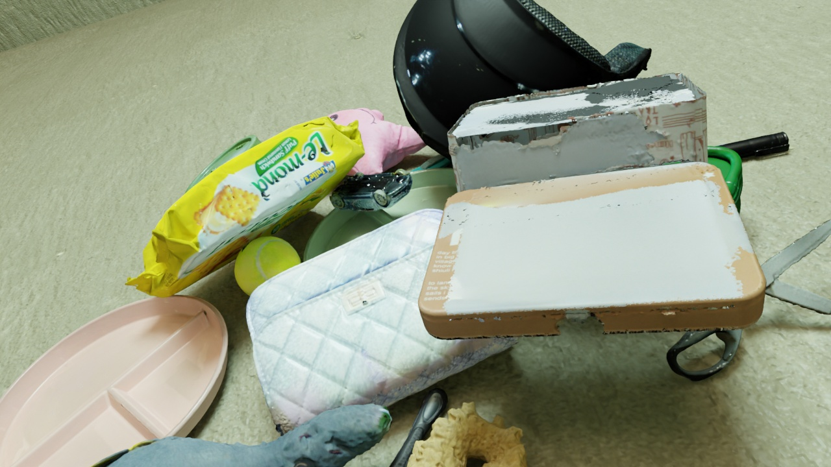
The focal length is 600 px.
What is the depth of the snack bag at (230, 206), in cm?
61.0
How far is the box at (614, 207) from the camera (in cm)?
40.4
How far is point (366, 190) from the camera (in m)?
0.627
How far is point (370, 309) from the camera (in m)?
0.432
